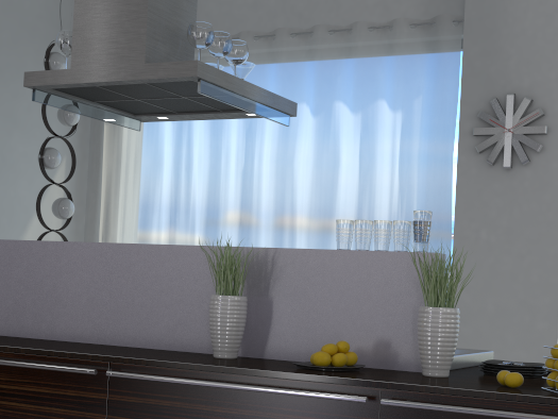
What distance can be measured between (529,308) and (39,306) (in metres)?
3.26

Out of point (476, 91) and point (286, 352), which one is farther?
point (476, 91)

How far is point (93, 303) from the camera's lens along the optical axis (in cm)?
421

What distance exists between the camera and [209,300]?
3.92 metres

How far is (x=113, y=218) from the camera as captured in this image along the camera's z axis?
7.95 meters

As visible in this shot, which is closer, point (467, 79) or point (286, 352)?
point (286, 352)

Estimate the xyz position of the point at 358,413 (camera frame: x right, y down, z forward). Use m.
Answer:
(0.26, 0.66, 3.03)

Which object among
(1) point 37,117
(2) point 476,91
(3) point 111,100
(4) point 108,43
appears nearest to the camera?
(4) point 108,43

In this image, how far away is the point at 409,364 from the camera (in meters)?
3.46

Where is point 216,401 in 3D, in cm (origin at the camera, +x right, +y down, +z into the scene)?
(-22, 67, 330)

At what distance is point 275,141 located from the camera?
7228 millimetres

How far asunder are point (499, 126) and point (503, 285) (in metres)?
1.07

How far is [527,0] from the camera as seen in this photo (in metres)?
6.33

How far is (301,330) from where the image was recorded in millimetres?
3697

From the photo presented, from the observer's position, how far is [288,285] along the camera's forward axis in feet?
12.3

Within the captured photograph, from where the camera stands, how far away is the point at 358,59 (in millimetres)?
6949

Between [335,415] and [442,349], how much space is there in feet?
1.52

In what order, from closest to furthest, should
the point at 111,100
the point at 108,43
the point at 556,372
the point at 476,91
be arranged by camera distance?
the point at 556,372, the point at 108,43, the point at 111,100, the point at 476,91

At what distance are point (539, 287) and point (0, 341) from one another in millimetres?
3544

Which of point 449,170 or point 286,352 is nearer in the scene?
point 286,352

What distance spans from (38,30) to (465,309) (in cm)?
404

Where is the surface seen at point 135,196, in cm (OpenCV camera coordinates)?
(-116, -10, 782)

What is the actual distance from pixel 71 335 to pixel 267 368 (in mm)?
1293
